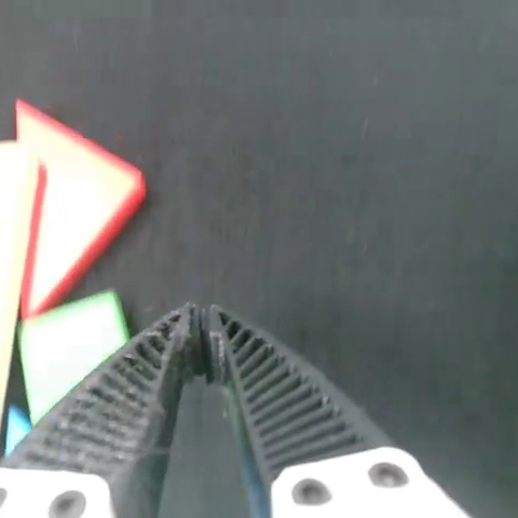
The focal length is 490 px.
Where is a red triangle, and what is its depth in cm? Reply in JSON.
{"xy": [77, 210], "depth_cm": 19.4}
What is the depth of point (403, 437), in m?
0.161
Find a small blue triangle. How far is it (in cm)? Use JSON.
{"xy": [15, 426], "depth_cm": 16.2}
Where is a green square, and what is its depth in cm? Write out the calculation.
Position in the image: (70, 345)
Edge pixels: (25, 376), (115, 295)
Size in the image = sqrt((115 - 25)**2 + (376 - 295)**2) = 121 px
Real size ~ 4.0 cm
Distance from the camera = focal length * real size / size in the image = 490 * 4.0 / 121 = 16.2 cm
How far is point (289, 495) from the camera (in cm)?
7.3
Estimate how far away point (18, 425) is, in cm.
16.2
